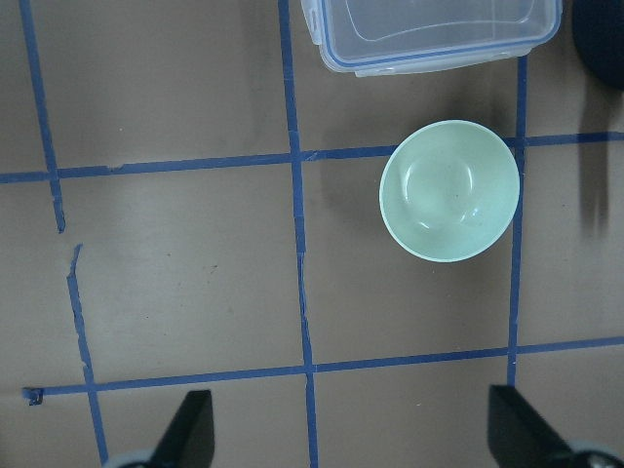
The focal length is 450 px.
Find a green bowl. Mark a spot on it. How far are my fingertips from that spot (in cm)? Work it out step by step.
Where the fingertips would meet: at (347, 397), depth ≈ 16.0 cm
Green bowl: at (449, 189), depth ≈ 48.3 cm
Ahead = object depth − fingertip depth = 48.3 − 16.0 = 32.3 cm
Right of the fingertips ≈ 13.3 cm
Down from the fingertips ≈ -10.5 cm
Distance = √(ahead² + right² + down²) = √(32.3² + 13.3² + (-10.5)²) = 36.5 cm
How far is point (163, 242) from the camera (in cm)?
48.0
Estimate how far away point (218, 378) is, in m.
0.516
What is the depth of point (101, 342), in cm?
50.0
